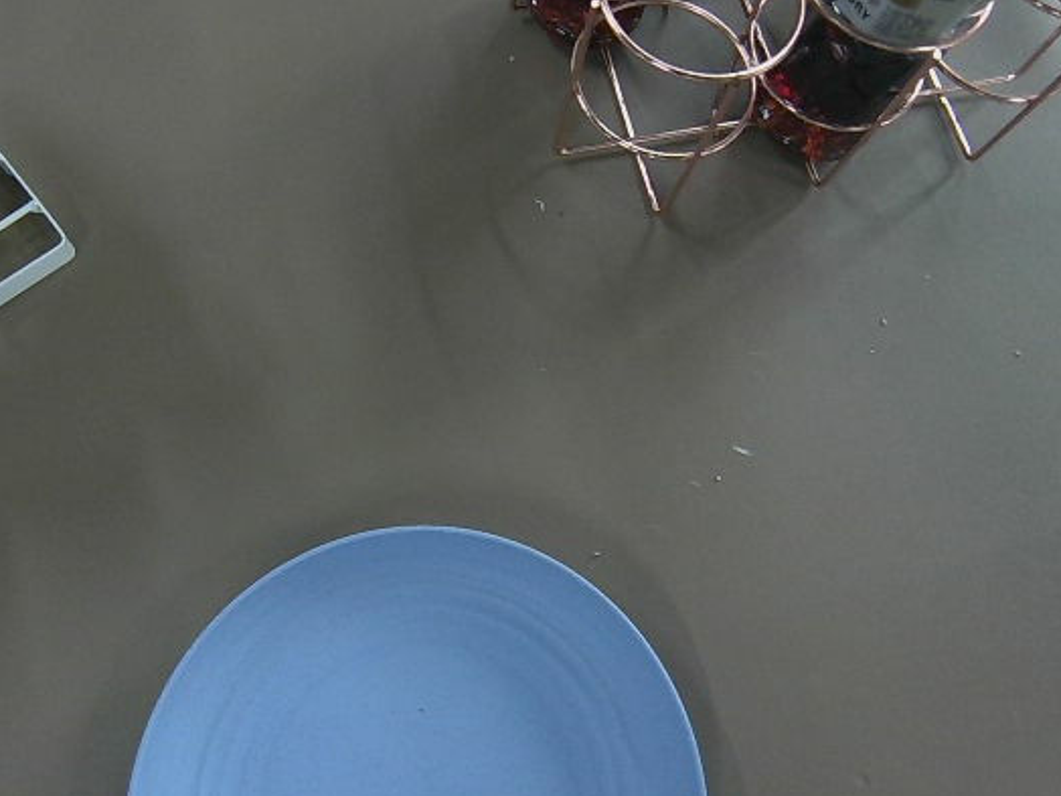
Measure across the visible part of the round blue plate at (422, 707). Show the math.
True size ~ 21.2 cm
Opposite edges: (156, 707), (681, 707)
Size in the image = 681 - 156 = 525 px
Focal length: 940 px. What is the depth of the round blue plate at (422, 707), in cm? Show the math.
Distance from the camera = focal length * true size / size in the image = 940 * 21.2 / 525 = 38.0 cm
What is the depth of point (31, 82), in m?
0.468
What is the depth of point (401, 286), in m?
0.455
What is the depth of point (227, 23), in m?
0.487
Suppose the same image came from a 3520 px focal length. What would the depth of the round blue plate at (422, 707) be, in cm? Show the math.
Distance from the camera = focal length * true size / size in the image = 3520 * 21.2 / 525 = 142.1 cm
